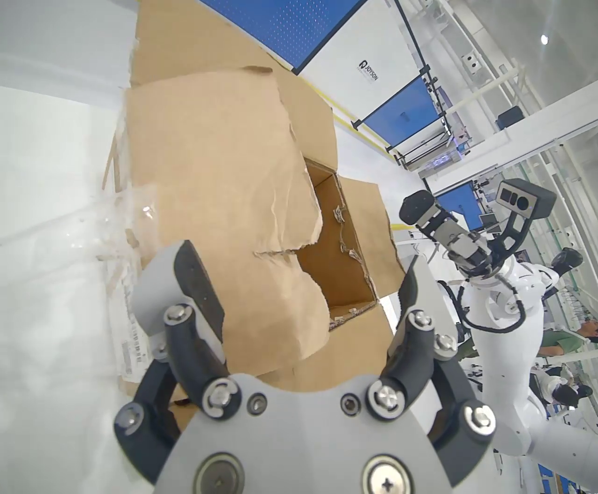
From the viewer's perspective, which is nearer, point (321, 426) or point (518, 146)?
point (321, 426)

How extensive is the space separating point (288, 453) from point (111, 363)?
0.896 ft

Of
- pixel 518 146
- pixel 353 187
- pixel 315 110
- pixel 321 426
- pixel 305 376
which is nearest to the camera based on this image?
pixel 321 426

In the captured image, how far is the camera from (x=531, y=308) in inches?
13.81

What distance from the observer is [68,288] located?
0.22 meters

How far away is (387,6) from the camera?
1.76 metres

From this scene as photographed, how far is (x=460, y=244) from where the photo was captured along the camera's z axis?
1.035ft

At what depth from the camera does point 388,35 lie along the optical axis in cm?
205.3

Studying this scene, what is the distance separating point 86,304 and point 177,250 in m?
0.23

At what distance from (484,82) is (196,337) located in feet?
22.82

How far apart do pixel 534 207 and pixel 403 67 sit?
317.1 cm

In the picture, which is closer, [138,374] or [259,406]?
[259,406]

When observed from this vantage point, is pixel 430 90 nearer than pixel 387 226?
No

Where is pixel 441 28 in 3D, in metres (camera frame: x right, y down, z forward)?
(2.877, -4.606, 4.237)

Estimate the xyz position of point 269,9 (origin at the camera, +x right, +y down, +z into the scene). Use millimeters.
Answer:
(-266, -1840, 1599)

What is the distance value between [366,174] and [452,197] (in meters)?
3.63

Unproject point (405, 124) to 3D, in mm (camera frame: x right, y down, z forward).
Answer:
(1734, -2103, 3725)

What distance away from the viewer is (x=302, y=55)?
2.07 metres

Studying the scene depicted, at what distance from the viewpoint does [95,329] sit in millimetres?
222

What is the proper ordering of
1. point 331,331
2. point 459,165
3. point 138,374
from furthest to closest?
point 459,165 > point 331,331 > point 138,374

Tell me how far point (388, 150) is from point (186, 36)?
4.70 m

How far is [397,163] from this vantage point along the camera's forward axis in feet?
15.03

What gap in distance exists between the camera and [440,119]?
374.5 cm
